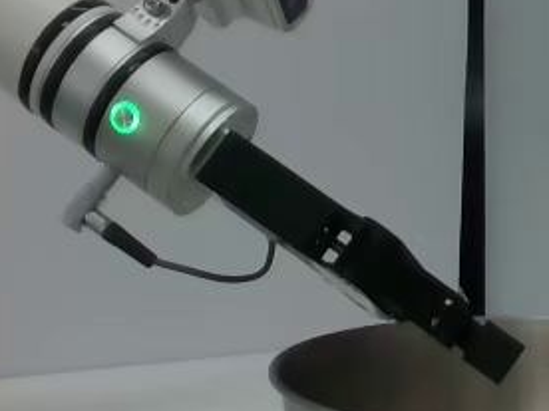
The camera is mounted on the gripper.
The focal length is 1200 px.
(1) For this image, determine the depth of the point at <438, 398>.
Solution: approximately 0.498 meters
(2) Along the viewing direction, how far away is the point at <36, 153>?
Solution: approximately 0.847 meters
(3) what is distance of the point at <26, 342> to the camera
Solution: approximately 0.863 meters
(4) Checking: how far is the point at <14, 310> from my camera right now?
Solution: approximately 0.855 meters
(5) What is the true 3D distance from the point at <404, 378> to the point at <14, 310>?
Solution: approximately 0.428 meters
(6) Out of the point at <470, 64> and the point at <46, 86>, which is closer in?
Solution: the point at <46, 86>
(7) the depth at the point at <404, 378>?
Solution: approximately 0.494 meters
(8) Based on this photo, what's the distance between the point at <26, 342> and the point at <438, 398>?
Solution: approximately 0.436 meters
